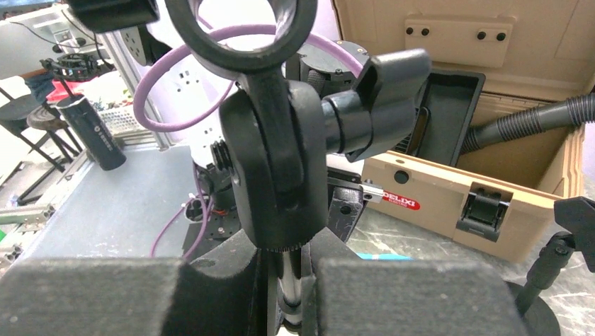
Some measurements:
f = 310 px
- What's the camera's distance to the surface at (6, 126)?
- 1788 mm
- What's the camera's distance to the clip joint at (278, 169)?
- 72 mm
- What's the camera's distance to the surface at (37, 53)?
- 827 mm
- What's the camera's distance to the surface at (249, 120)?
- 69 mm
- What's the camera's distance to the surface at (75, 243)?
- 679 mm
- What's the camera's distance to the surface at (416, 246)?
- 553 mm
